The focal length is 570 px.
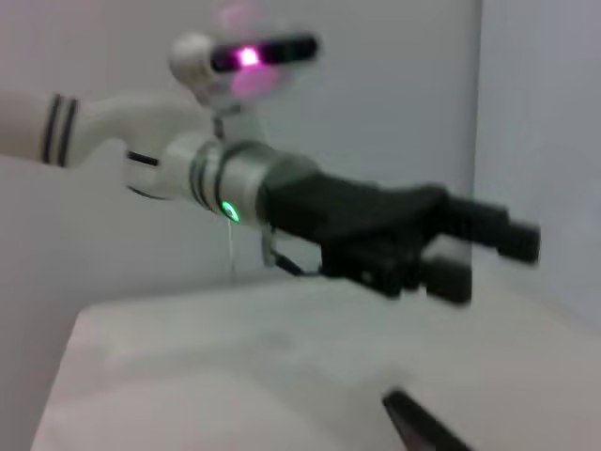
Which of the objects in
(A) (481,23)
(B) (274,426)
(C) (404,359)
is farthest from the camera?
(A) (481,23)

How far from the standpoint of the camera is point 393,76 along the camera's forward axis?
751 mm

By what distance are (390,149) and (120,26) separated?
368 mm

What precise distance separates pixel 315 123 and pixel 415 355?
315 millimetres

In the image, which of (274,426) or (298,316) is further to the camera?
(298,316)

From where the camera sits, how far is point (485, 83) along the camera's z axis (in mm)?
782

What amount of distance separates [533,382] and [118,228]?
49.4 cm

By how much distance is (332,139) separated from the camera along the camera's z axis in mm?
745

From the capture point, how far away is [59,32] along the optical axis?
0.627m

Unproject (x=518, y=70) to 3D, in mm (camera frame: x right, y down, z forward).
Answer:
(265, -196, 719)

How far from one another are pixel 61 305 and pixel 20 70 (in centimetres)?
27.4

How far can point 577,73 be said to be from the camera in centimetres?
63.2

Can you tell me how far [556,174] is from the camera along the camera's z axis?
0.671m

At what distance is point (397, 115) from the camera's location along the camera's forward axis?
0.766 m

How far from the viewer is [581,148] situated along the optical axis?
24.98 inches

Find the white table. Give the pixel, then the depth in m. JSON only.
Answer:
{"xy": [234, 376], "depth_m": 0.564}

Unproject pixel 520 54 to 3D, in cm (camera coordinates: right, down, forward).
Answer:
(26.6, -21.4, 71.4)

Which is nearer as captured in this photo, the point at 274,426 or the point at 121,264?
the point at 274,426
